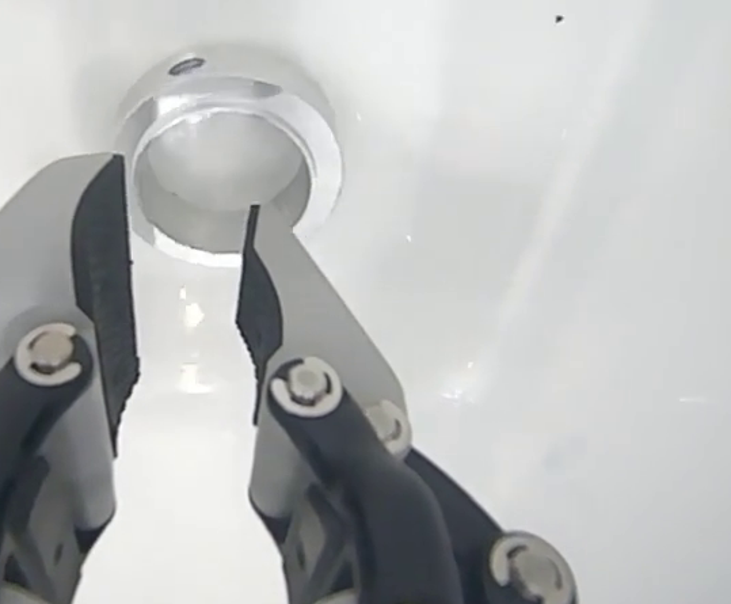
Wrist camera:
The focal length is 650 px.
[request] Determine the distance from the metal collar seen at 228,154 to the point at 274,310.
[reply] The 3D distance between the metal collar seen at 228,154 and the point at 274,310 comes to 0.048 metres.
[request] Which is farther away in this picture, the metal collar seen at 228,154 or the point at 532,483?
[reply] From the camera's viewpoint, the farther of the metal collar seen at 228,154 and the point at 532,483 is the point at 532,483.
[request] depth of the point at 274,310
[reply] The distance from the camera to the point at 274,310 is 0.110 metres.
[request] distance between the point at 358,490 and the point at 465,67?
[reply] The distance of the point at 358,490 from the point at 465,67 is about 0.093 metres.
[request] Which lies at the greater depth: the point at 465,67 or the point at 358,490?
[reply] Comparing the point at 358,490 and the point at 465,67, the more distant object is the point at 465,67.
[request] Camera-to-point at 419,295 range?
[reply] Looking through the camera, the point at 419,295 is about 0.185 metres away.
